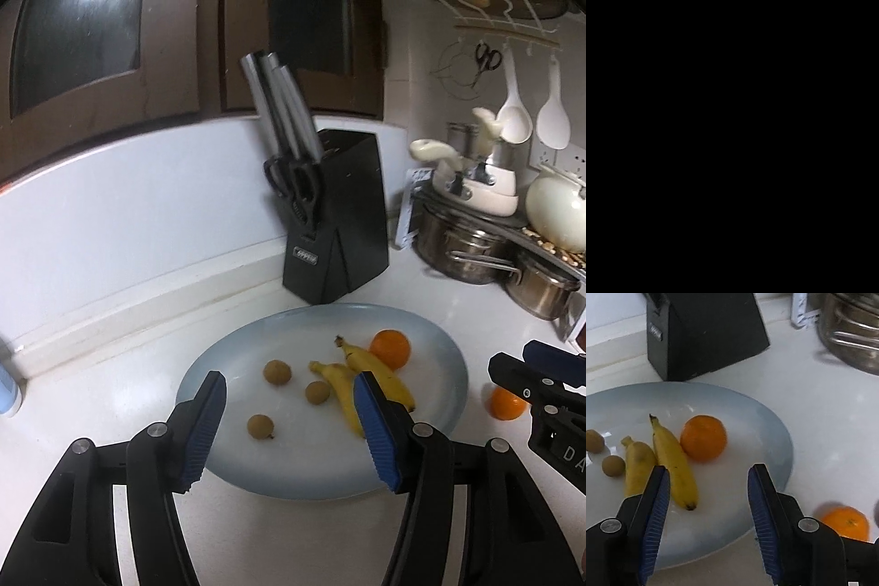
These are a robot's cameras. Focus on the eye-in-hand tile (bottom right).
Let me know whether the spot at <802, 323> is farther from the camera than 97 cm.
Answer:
No.
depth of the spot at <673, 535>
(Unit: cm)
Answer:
Roughly 23.0 cm from the viewpoint.
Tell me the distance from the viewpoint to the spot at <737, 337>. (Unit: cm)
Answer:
The depth is 36.6 cm.
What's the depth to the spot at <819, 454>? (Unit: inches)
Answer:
Its depth is about 11.6 in.
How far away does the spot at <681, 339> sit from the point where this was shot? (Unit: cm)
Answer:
32.1 cm from the camera.
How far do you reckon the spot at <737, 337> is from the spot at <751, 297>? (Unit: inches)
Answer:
Straight line: 2.3 in.
